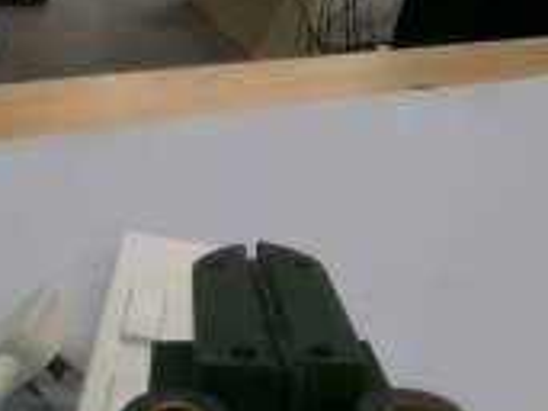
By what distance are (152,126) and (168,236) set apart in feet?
0.33

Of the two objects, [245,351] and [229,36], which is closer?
[245,351]

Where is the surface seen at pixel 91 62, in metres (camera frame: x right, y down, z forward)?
(-0.467, -0.362, 1.754)

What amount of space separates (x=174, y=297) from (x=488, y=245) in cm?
19.6

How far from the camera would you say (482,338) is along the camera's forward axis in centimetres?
32.9

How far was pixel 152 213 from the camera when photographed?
34.5cm

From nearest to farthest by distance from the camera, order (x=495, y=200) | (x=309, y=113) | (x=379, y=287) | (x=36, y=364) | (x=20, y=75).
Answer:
(x=36, y=364), (x=379, y=287), (x=495, y=200), (x=309, y=113), (x=20, y=75)

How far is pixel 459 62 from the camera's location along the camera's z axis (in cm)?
64.0

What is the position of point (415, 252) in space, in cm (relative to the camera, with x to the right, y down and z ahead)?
(7.1, 2.5, 37.0)

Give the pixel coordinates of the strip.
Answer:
[142, 345]

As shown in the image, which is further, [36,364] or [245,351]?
[36,364]

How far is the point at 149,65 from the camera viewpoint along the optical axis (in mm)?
1809

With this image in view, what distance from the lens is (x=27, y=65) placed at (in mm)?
1676

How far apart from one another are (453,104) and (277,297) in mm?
460

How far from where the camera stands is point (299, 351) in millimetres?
77

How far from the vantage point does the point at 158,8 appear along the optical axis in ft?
6.94

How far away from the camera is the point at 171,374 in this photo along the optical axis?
84mm

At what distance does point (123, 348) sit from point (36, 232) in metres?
0.10
